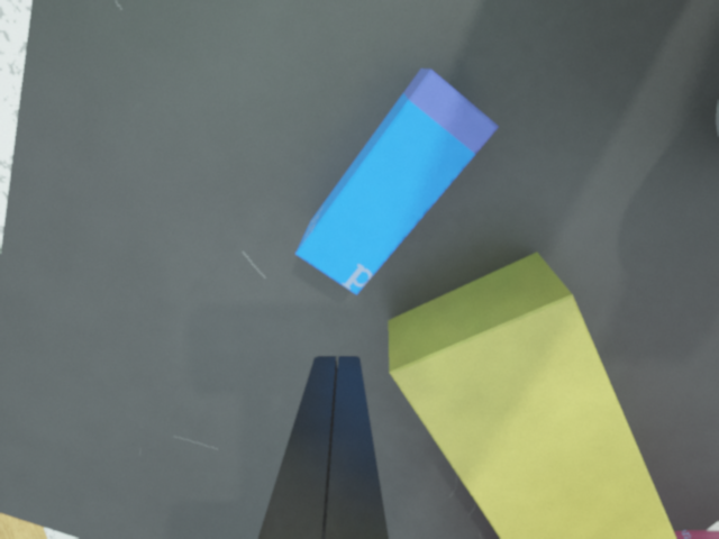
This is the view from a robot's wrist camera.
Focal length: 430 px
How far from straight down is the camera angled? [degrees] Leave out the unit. 25
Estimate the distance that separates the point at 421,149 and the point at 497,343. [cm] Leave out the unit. 7.1
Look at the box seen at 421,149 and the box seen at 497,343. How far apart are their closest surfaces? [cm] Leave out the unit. 3.3
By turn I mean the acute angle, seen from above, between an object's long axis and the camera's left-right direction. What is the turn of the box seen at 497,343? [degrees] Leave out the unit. 60
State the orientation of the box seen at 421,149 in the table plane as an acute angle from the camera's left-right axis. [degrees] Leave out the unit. 54
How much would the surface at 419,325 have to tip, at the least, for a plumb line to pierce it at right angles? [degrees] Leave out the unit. 90
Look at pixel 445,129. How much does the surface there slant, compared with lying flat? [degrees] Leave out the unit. 0
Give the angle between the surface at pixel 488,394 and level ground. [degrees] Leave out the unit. 0
